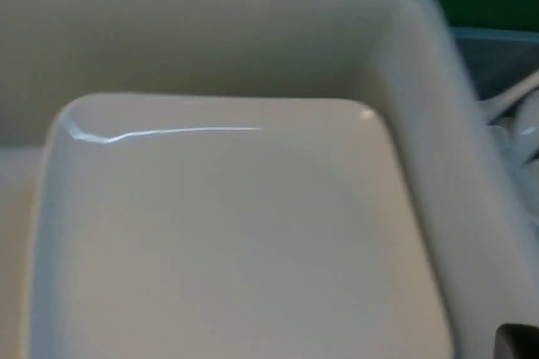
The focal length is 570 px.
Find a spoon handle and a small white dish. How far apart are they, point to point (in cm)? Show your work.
Spoon handle: at (495, 104), depth ≈ 57.0 cm
Small white dish: at (236, 311), depth ≈ 34.2 cm
Gap across the image ≈ 27.8 cm
Depth gap = 57.0 - 34.2 = 22.8 cm
Distance = sqrt(gap across the image^2 + depth gap^2) = sqrt(27.8^2 + 22.8^2) = 36.0 cm
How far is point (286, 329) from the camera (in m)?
0.342
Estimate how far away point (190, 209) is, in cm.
37.1
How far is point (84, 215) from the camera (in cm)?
34.7
